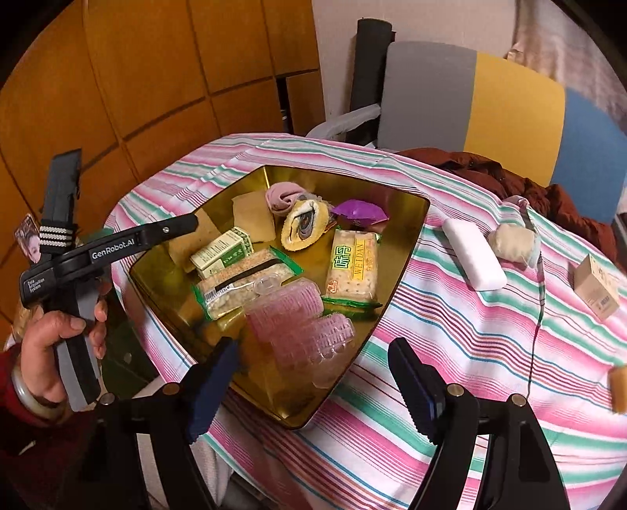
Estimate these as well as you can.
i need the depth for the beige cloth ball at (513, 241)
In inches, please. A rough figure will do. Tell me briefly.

Approximately 9 inches.

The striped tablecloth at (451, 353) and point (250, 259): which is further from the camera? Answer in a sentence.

I'd go with point (250, 259).

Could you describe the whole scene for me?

A gold tray filled with packets, sponges and bundles of cloth sits on a table covered by a colourful striped cloth. A person on the left holds a black hand-held device, and black gripper jaws reach in from the bottom edge. Behind the table are wooden panels and a seat back in grey, yellow and blue.

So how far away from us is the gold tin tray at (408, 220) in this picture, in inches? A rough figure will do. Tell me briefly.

Around 11 inches.

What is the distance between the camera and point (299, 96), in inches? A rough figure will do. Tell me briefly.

Looks like 40 inches.

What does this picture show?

It shows a gold tray of assorted small items on a striped tablecloth, with a person holding a black gripper-like tool beside it.

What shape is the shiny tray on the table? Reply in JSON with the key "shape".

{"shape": "rectangle with rounded corners"}

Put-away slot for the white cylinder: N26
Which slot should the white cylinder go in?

Slot N26

